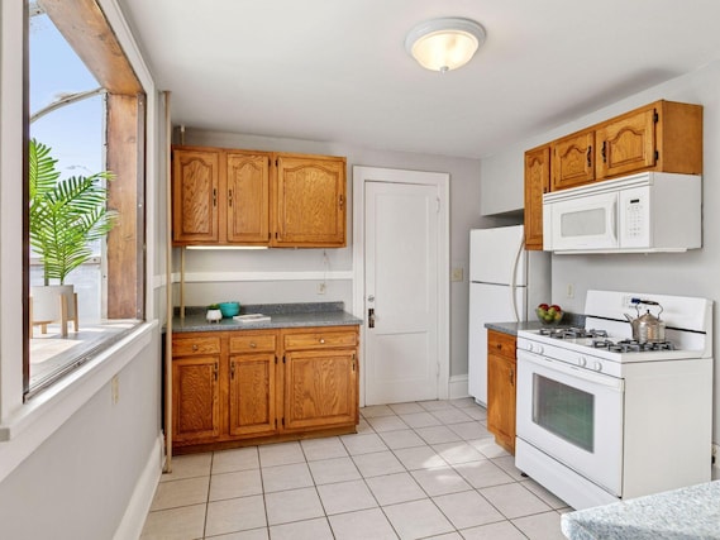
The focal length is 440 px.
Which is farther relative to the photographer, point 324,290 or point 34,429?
point 324,290

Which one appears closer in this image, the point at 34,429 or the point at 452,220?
the point at 34,429

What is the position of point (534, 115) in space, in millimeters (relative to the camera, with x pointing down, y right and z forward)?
(-1114, 1261, 3196)

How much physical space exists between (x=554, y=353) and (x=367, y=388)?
6.65 ft

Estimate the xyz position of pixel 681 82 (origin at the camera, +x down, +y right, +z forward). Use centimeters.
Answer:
(-106, 183, 251)

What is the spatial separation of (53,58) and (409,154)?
321cm

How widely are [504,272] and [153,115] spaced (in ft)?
9.30

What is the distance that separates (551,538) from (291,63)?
2786 millimetres

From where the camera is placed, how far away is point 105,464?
174cm

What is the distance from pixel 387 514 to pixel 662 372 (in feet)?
5.24

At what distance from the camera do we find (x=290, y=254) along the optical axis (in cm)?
393

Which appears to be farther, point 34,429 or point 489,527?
point 489,527

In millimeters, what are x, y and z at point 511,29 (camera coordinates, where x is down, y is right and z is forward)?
(-1105, 698, 2036)

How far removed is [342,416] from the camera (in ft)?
11.3

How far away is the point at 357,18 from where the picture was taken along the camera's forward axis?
1.97m

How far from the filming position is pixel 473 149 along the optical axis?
4165mm

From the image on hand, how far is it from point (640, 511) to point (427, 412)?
330 cm

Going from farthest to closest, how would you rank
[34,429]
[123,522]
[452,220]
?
1. [452,220]
2. [123,522]
3. [34,429]

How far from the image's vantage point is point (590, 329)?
3019mm

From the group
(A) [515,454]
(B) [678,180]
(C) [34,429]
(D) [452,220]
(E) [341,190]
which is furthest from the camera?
(D) [452,220]

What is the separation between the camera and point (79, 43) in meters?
1.79

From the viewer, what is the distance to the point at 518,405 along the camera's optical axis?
2.89 metres

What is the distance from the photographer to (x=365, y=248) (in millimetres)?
4140
